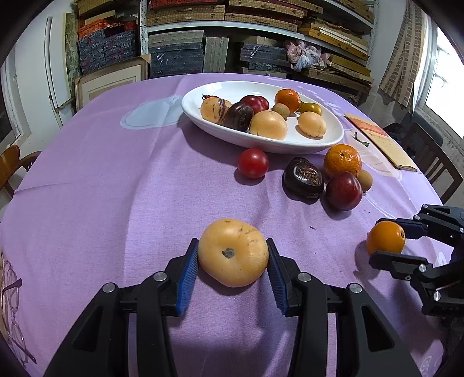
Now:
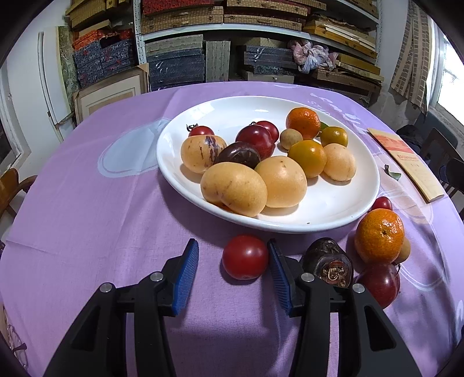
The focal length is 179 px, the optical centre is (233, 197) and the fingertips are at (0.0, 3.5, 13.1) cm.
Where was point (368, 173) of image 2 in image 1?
[336, 132]
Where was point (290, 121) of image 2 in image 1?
[278, 98]
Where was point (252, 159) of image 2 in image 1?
[249, 113]
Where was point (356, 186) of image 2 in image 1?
[326, 138]
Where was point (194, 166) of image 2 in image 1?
[207, 116]
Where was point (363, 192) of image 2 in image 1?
[330, 139]
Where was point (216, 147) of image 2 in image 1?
[224, 107]
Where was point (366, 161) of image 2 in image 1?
[335, 126]
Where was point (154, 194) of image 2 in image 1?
[177, 135]
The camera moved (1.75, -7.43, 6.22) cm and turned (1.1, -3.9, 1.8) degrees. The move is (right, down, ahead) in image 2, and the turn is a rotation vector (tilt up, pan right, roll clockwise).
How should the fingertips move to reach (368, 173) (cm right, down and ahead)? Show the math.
Match in image 1: (336, 132)
Lens distortion: too large to triangulate
Estimated depth ≈ 15.7 cm
Right of the camera ≈ 15.1 cm
Down from the camera ≈ -2.7 cm
Offset = (right, down, depth) - fingertips = (15.1, -2.7, 15.7) - (0.0, 3.5, 13.1) = (15.1, -6.2, 2.6) cm
If I closed now, would that point be between the fingertips? no
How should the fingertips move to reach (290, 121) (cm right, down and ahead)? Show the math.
Match in image 1: (278, 98)
Lens distortion: too large to triangulate
Estimated depth ≈ 20.6 cm
Right of the camera ≈ 7.3 cm
Down from the camera ≈ -9.8 cm
Offset = (right, down, depth) - fingertips = (7.3, -9.8, 20.6) - (0.0, 3.5, 13.1) = (7.3, -13.3, 7.5) cm
If I closed now, would that point be between the fingertips? no
